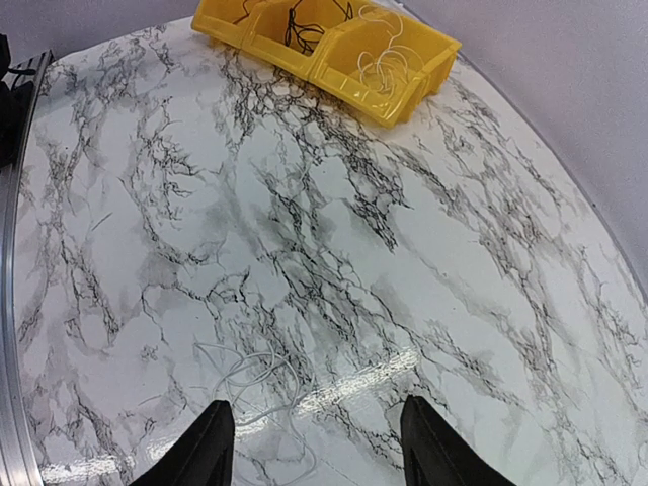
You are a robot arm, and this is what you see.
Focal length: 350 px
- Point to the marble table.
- (304, 253)
